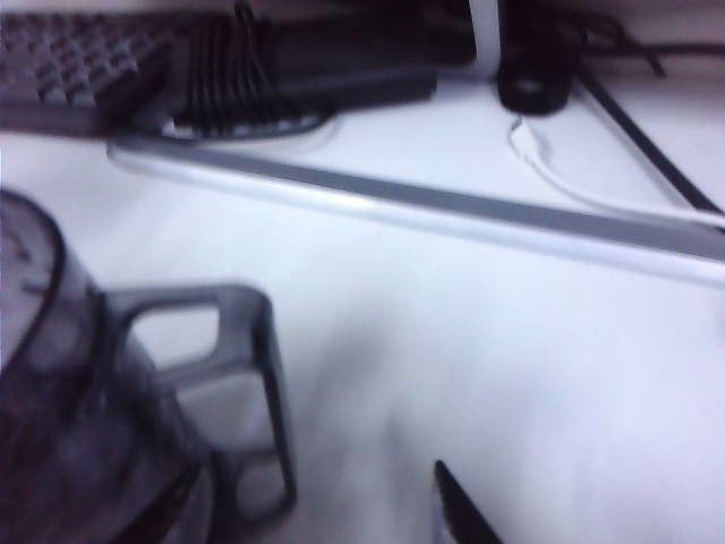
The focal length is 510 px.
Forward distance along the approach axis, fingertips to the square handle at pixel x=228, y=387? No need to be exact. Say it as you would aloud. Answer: seven centimetres
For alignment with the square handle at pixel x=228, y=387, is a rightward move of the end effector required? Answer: no
